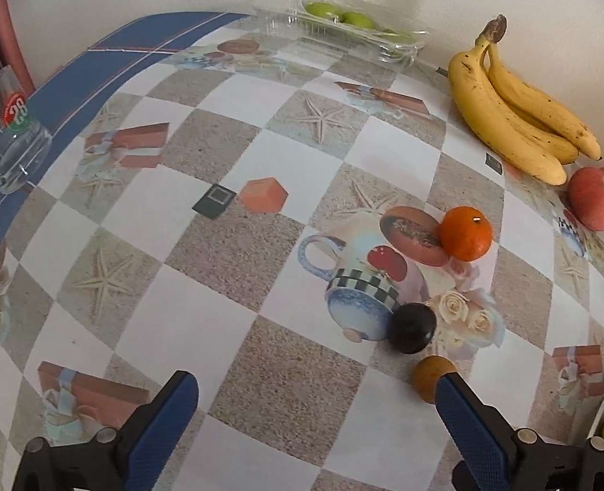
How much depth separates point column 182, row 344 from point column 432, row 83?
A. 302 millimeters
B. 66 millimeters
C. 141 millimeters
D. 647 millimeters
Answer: C
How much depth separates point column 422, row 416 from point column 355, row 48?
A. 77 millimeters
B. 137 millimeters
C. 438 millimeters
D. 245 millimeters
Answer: B
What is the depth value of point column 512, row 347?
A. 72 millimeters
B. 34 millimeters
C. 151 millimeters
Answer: C
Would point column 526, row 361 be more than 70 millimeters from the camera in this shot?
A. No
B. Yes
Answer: B
